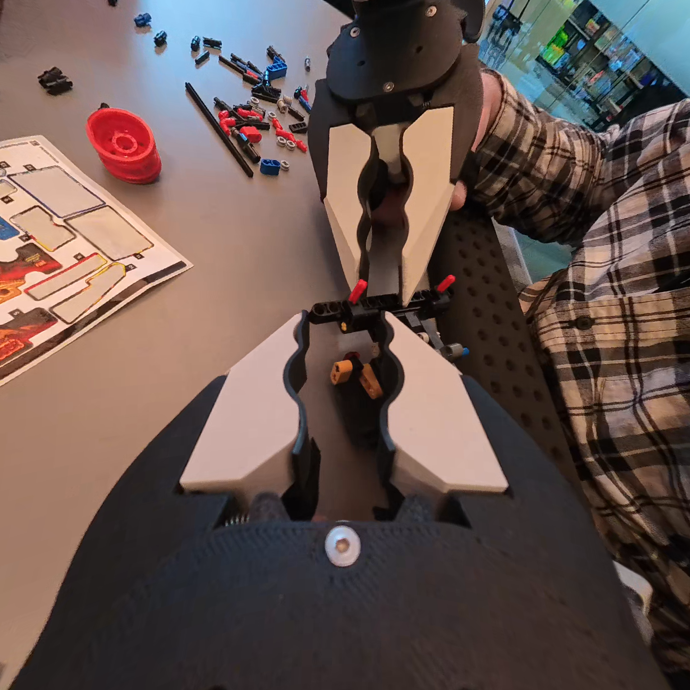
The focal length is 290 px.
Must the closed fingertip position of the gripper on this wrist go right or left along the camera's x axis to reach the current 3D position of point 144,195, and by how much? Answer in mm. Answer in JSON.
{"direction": "left", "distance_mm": 122}

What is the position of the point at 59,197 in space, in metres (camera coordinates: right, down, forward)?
(-0.150, -0.077, 0.152)

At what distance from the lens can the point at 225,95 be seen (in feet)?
0.812

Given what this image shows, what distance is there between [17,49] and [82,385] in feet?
0.737

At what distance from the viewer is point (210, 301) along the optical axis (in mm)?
166

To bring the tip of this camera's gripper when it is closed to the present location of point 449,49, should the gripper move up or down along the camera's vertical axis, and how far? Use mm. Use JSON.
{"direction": "up", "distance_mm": 133}

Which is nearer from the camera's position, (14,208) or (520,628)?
(520,628)

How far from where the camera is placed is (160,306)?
153 millimetres

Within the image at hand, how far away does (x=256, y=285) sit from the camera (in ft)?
0.601

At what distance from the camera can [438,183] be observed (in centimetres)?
14.6

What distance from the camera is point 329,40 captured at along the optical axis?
1.273ft

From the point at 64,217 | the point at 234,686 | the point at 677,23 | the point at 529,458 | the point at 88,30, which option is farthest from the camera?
the point at 677,23

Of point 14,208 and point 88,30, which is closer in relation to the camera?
point 14,208

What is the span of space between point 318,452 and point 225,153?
22.6 centimetres

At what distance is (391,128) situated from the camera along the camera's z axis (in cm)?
17.1

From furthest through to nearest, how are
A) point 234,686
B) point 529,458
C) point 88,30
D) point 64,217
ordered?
1. point 88,30
2. point 64,217
3. point 529,458
4. point 234,686

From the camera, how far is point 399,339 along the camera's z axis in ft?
0.363

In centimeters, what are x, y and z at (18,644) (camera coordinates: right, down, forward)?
(-10.3, 9.4, 9.1)

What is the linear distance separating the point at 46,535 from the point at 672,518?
1.110ft

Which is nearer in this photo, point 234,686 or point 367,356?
point 234,686

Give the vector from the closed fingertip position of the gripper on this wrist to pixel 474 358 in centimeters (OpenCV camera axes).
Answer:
(9.6, 2.5, 6.4)

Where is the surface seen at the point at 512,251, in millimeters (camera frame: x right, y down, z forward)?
(1164, -649, 2014)

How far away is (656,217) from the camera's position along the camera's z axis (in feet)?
0.786

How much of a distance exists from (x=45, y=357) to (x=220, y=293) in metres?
0.080

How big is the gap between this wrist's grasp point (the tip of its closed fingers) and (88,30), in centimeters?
28.9

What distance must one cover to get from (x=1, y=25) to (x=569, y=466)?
0.473m

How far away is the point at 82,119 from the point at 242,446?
23.9 cm
